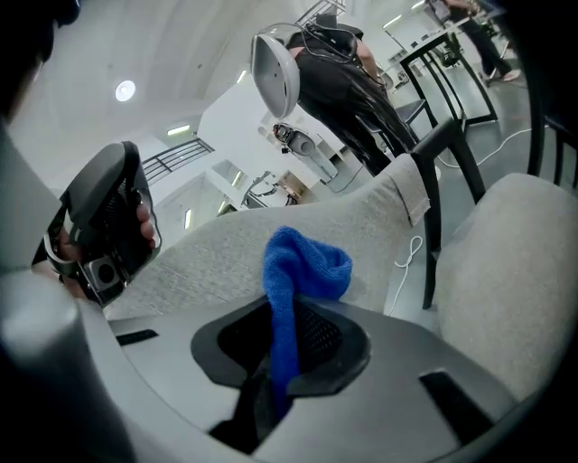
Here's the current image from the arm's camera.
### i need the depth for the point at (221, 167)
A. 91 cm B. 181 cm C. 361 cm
C

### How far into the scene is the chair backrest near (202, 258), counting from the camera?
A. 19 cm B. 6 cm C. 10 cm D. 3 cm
C

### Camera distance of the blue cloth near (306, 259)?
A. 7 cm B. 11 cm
B

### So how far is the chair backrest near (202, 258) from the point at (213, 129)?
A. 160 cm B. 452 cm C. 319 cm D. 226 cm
B

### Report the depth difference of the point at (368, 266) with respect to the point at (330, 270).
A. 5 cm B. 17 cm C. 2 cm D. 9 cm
A

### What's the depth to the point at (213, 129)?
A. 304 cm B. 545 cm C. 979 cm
A

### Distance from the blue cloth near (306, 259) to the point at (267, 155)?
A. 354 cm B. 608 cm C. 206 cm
A

